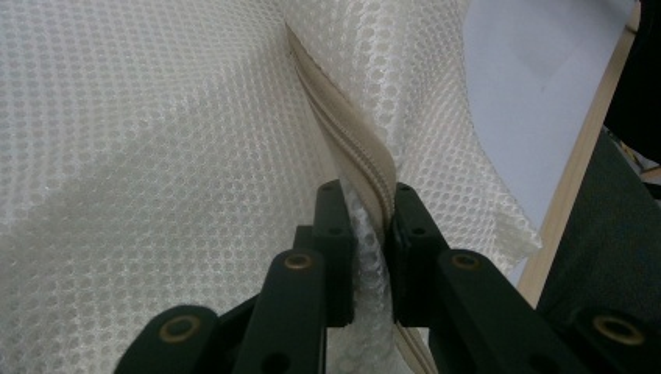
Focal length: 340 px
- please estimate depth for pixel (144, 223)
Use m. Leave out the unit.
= 0.106
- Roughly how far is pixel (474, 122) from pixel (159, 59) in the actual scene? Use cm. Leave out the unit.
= 16.0
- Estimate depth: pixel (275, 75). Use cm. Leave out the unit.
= 15.1
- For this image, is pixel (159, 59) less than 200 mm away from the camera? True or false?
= True.
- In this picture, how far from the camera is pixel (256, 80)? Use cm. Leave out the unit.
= 14.5
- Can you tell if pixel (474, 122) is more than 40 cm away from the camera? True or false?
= False.
